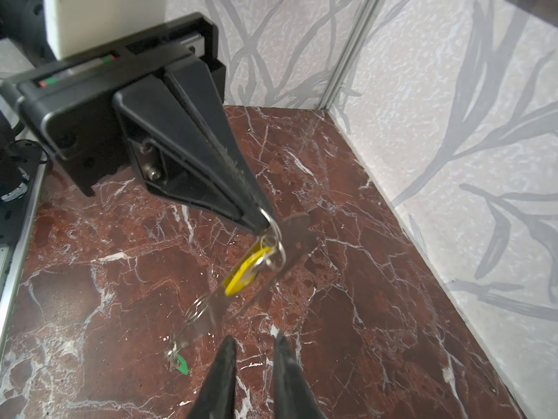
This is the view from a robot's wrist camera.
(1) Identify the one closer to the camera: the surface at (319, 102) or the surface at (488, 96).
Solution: surface at (488, 96)
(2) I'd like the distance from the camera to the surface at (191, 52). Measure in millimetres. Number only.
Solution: 108
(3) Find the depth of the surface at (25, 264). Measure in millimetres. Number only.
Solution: 291
